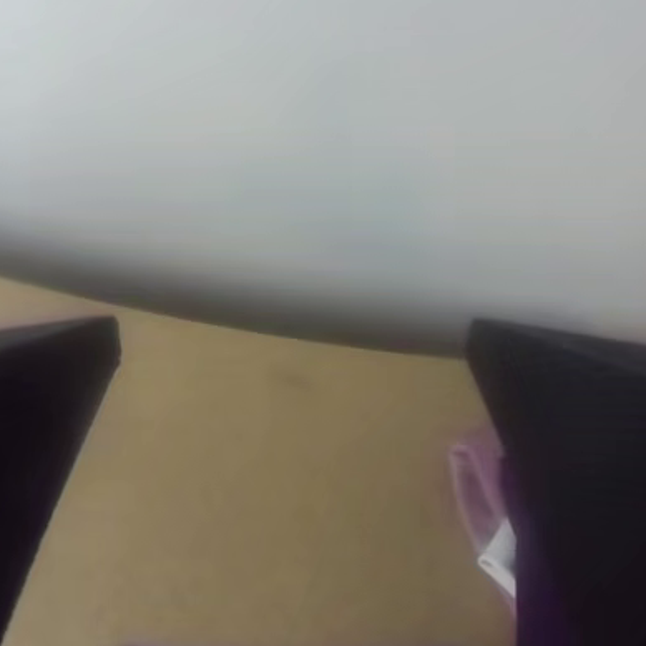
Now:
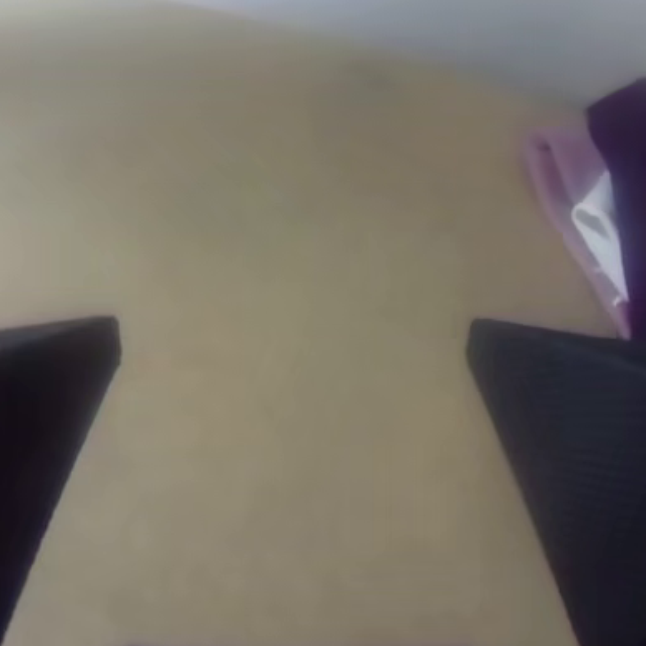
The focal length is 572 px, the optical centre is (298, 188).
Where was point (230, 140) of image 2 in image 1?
[162, 504]
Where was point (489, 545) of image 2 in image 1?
out of view
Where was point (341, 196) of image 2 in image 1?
[266, 554]
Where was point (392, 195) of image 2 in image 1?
[313, 541]
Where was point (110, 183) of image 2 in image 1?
[66, 565]
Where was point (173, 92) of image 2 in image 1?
[105, 446]
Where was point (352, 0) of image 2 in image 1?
[279, 249]
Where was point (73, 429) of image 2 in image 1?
on the gripper
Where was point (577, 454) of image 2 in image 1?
on the gripper
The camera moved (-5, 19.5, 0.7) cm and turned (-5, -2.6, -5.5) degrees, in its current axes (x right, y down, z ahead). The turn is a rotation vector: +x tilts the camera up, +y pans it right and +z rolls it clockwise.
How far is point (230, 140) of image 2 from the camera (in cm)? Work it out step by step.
Same point in image 1: (162, 504)
Lens distortion: too large to triangulate
Depth by eye ≈ 33.4 cm
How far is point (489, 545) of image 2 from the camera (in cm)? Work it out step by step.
Same point in image 1: out of view, so can't triangulate
Depth by eye ≈ 18.6 cm
